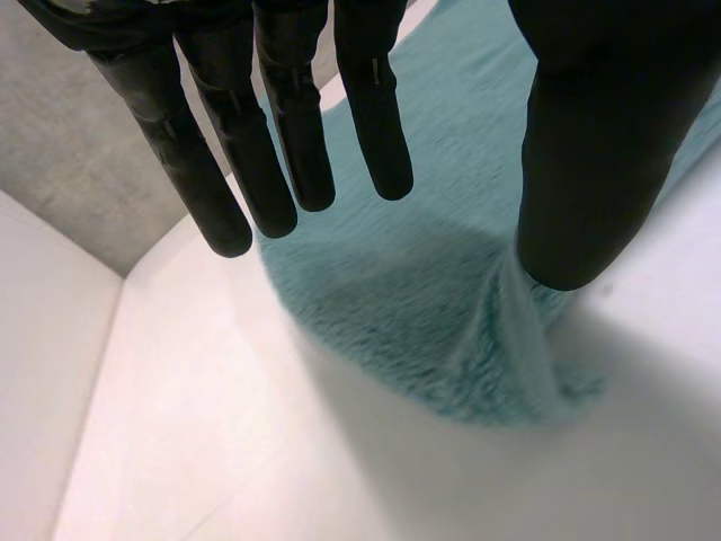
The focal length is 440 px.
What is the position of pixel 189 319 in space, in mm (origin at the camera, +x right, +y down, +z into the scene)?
(-148, 39, 380)

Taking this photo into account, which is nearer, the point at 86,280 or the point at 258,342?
the point at 258,342

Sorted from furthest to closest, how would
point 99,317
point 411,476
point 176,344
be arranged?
point 99,317 → point 176,344 → point 411,476

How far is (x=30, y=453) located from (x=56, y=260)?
29.2 centimetres

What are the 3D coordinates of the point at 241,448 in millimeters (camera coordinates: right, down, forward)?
(-63, 91, 231)

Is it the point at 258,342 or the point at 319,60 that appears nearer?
the point at 258,342

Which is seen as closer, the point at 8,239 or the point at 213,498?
the point at 213,498

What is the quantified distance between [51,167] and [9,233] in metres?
0.126

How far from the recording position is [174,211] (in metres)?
0.656

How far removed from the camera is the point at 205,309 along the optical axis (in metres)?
0.372

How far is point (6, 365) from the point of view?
361 millimetres

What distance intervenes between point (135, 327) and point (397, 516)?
385mm

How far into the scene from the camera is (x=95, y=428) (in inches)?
14.11

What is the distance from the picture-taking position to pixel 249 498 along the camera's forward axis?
0.206 m

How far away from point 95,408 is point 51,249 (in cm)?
26.8

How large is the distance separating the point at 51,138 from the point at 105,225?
129 millimetres

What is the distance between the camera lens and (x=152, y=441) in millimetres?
289

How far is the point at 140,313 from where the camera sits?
477 mm

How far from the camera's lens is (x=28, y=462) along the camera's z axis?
1.036 feet

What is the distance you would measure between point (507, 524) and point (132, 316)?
464 millimetres

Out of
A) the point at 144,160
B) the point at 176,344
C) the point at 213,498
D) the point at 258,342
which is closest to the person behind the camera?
the point at 213,498

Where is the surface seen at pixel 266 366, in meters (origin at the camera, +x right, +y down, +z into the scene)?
(-0.057, 0.055, 0.264)

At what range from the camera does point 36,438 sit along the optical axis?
0.333m
